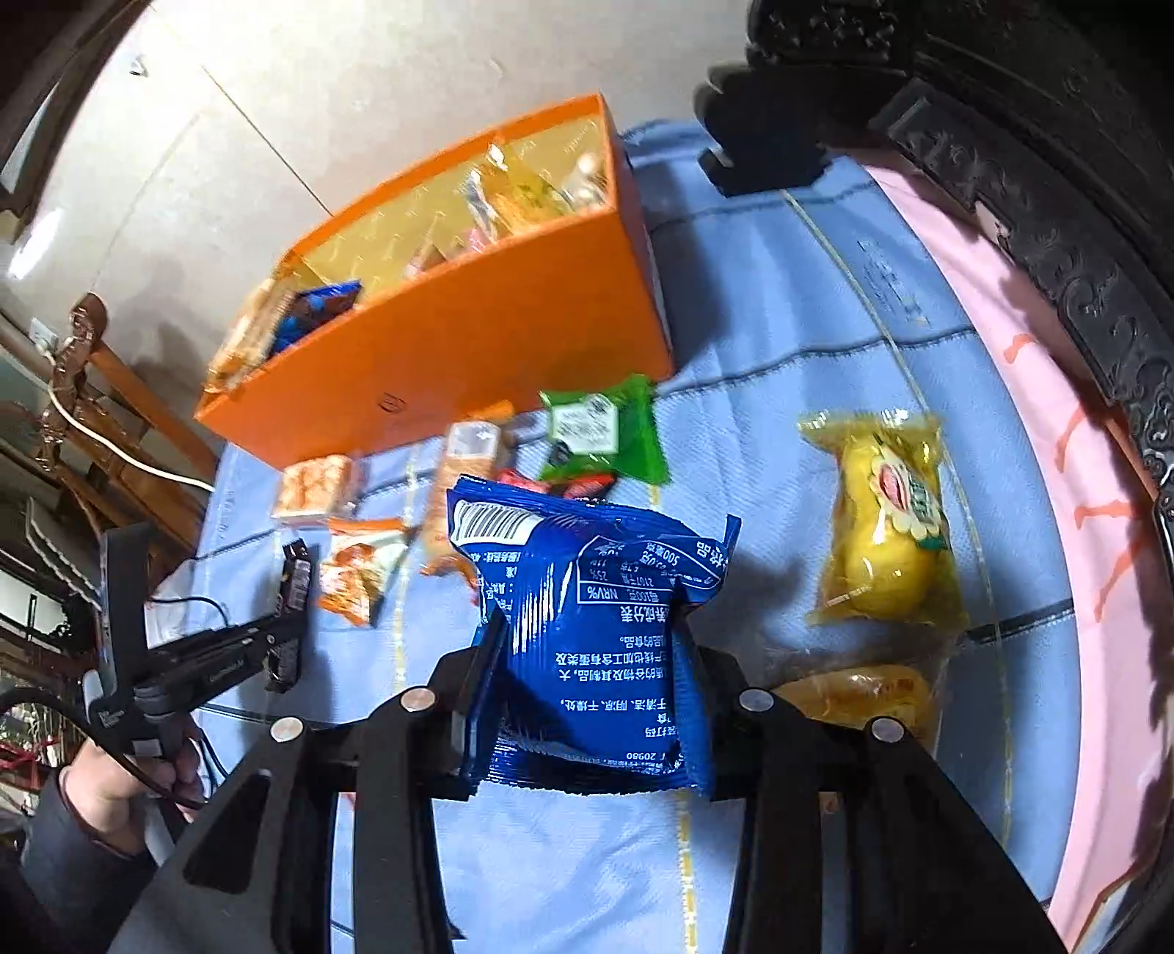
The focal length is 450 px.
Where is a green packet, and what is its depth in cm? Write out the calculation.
Location: (601, 432)
Edge pixels: (548, 428), (655, 429)
Apparent span = sqrt((655 - 548)^2 + (429 - 428)^2) = 107 px
Physical span ≈ 5.4 cm
Distance from the camera = focal length * physical span / apparent span = 450 * 5.4 / 107 = 22.7 cm
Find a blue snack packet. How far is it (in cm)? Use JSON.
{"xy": [588, 584], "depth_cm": 10.2}
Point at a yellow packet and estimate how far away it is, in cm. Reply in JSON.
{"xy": [890, 561], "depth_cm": 13.6}
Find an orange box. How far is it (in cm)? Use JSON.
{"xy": [556, 306], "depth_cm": 19.4}
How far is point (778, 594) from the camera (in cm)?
18.3
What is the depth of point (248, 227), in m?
0.34
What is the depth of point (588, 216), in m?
0.15
